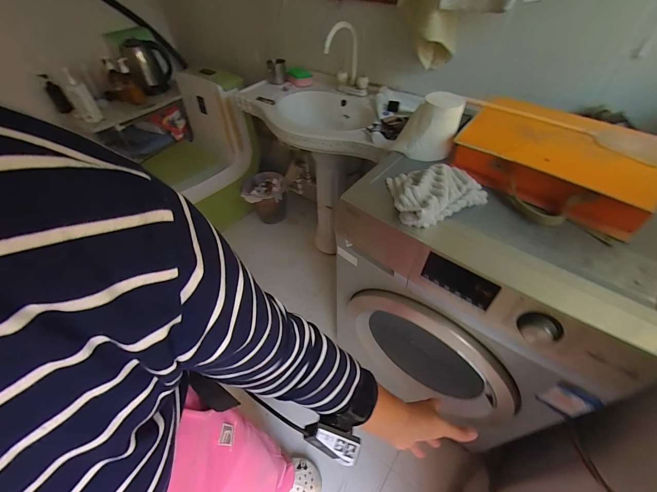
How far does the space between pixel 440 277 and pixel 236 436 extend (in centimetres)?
45.8

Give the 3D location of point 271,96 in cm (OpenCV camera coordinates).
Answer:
(-24.0, -63.1, 125.8)

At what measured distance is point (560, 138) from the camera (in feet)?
2.170

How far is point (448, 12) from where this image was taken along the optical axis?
82.6cm

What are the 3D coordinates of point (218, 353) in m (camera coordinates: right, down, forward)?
(-0.077, 0.075, 0.207)

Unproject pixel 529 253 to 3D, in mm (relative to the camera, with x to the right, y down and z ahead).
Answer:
(378, 15, 560)

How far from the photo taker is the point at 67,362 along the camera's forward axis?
0.459ft

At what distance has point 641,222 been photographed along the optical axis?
535mm

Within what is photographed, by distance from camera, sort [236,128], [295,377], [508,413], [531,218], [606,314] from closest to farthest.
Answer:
[295,377], [606,314], [531,218], [508,413], [236,128]

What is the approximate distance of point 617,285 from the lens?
50.0 centimetres

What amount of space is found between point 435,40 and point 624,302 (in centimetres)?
88.1

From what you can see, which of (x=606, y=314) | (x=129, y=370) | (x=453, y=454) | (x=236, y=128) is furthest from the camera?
(x=236, y=128)

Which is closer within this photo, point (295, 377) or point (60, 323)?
point (60, 323)

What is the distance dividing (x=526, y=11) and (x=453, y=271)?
77.6cm

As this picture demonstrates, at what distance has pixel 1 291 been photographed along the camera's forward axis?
11.4 centimetres

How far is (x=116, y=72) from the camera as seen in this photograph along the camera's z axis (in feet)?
4.829

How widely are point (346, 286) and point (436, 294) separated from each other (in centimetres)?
29.6

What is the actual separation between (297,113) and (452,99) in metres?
0.751

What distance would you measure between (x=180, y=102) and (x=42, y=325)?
182.3 centimetres

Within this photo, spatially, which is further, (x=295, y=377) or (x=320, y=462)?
(x=320, y=462)

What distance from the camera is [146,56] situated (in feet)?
4.971

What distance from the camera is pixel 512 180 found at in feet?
2.213

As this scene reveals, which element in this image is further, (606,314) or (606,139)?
(606,139)
